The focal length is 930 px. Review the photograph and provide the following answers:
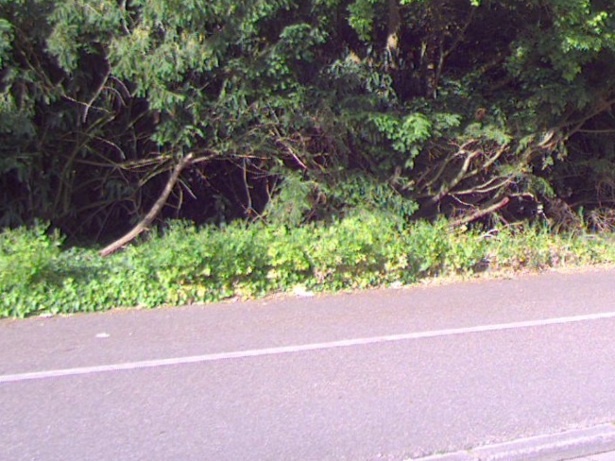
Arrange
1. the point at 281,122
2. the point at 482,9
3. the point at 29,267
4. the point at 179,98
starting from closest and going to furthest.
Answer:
the point at 29,267 → the point at 179,98 → the point at 281,122 → the point at 482,9

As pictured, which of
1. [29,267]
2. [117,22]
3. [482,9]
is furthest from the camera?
[482,9]

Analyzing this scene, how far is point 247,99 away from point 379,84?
5.55 feet

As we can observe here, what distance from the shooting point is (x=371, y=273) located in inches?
369

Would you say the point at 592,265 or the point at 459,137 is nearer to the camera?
the point at 592,265

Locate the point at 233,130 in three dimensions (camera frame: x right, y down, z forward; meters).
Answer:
(-0.84, -1.12, 10.83)

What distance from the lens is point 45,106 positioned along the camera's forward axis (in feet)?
35.5

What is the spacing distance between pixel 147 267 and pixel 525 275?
3.69 metres

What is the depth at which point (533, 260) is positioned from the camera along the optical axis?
33.9 feet

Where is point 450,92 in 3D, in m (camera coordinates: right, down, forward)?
(1.97, -1.83, 12.57)

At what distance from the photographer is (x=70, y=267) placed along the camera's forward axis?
8446mm

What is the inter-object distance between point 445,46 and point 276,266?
22.8 feet

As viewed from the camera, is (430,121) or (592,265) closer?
(592,265)

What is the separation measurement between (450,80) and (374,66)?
3.85ft

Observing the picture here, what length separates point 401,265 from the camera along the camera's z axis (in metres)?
9.63

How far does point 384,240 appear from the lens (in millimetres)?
9489

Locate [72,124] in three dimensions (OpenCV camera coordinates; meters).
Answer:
(-2.74, -1.22, 11.18)

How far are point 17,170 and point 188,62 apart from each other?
2893mm

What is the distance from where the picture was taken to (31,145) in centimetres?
1134

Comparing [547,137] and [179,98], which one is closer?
[179,98]

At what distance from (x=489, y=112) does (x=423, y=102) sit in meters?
1.12

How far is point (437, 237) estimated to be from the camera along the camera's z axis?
1053 centimetres

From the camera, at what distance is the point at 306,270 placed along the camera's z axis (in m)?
9.23
